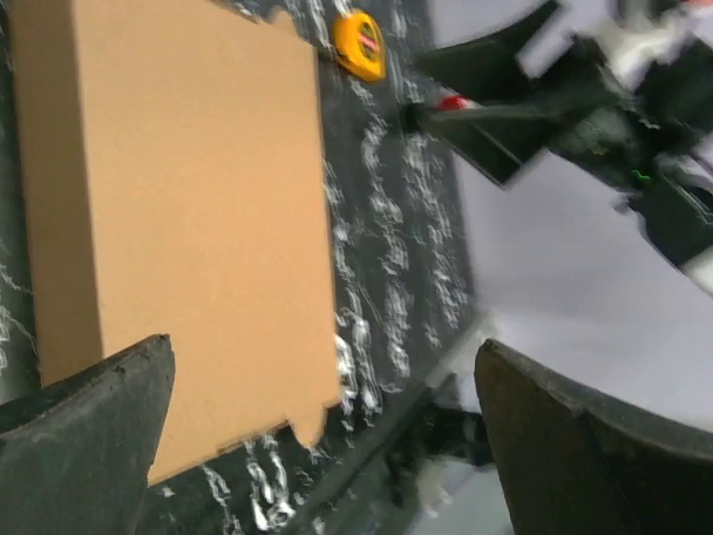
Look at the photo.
### Lateral offset direction of the plain brown cardboard box at (169, 99) relative to the TCP: left or right? Tell me briefly.
The plain brown cardboard box at (169, 99) is positioned to the gripper's left.

### Would a 40 cm advance of the TCP along its approach vector fall short of the plain brown cardboard box at (169, 99)?
No

